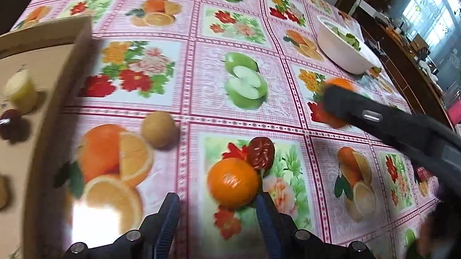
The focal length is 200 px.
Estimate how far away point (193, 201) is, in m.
0.14
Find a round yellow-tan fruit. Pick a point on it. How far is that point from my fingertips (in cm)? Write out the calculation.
Where the fingertips would meet: pixel (217, 198), depth ~ 13.1 cm
Round yellow-tan fruit: pixel (158, 126), depth ~ 13.4 cm
Forward = object depth - fingertip depth = 13.4 - 13.1 = 0.3 cm
Right of the fingertips ~ -4.1 cm
Down from the fingertips ~ -4.9 cm
Distance = sqrt(forward**2 + right**2 + down**2) = sqrt(0.3**2 + (-4.1)**2 + (-4.9)**2) = 6.4 cm
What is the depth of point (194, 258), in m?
0.12
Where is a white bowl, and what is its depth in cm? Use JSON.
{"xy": [357, 62], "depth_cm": 24.9}
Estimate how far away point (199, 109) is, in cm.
17.5
